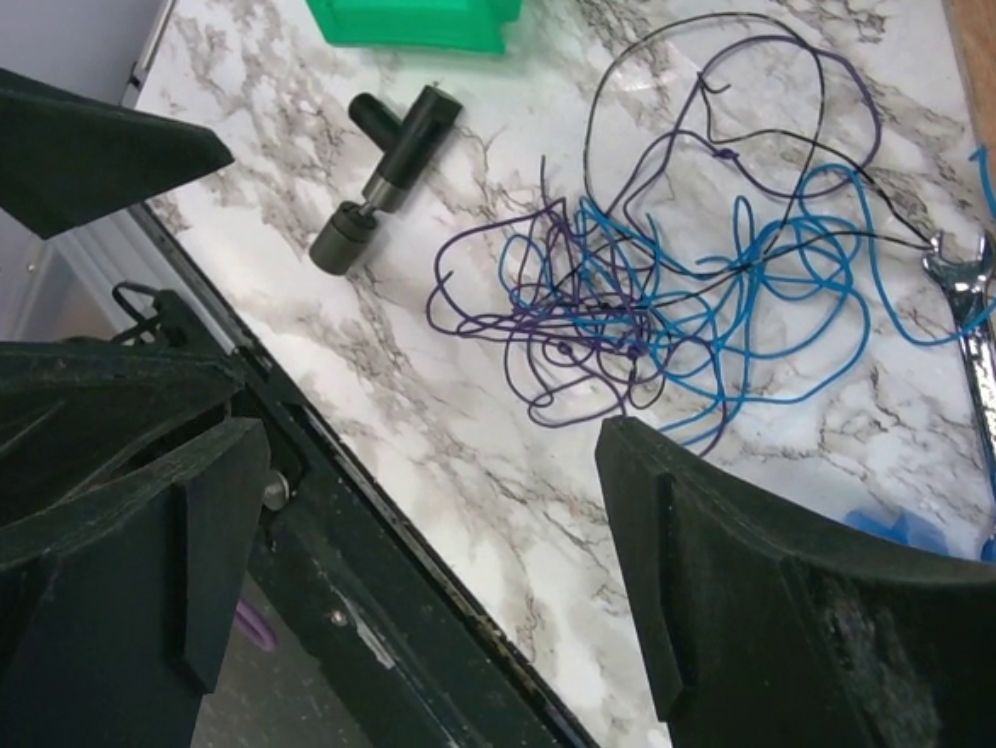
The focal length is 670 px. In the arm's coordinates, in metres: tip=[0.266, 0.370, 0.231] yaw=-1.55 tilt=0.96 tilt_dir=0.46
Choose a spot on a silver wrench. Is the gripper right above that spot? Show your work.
Silver wrench: pixel (964, 279)
Spot straight below the gripper: (666, 366)
Gap right in the image ~ 0.121 m
Gap up in the image ~ 0.038 m
Image right, in the arm's axes = (cos(yaw), sin(yaw)) = (cos(-1.55), sin(-1.55)) = (0.021, -1.000)
Image up, in the arm's axes = (-sin(yaw), cos(yaw)) = (1.000, 0.021)
Move = gap right * image right + gap up * image up = 0.121 * (0.021, -1.000) + 0.038 * (1.000, 0.021) = (0.041, -0.120) m
New position = tip + move = (0.266, 0.370) + (0.041, -0.120) = (0.307, 0.250) m
Distance to move = sqrt(0.041**2 + (-0.120)**2) = 0.127 m
Lined up (within 0.02 m)? 0.127 >= 0.02, so no
